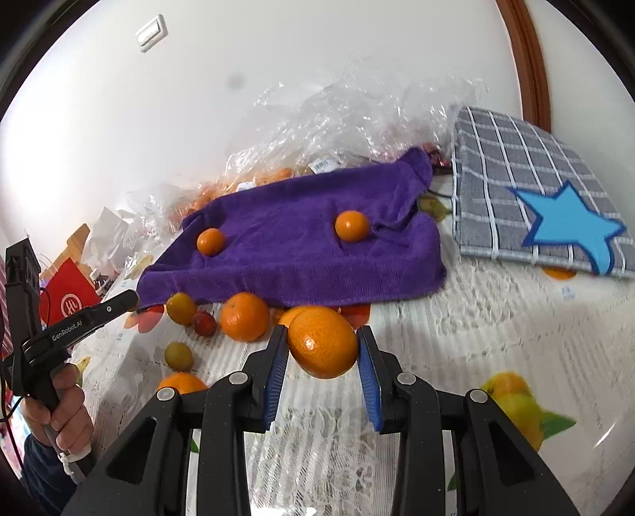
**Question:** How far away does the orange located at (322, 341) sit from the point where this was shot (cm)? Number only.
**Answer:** 10.1

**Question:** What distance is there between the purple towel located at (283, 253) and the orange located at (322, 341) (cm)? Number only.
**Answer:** 17.9

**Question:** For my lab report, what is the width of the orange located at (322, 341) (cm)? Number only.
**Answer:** 2.9

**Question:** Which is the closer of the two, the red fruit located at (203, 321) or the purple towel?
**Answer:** red fruit

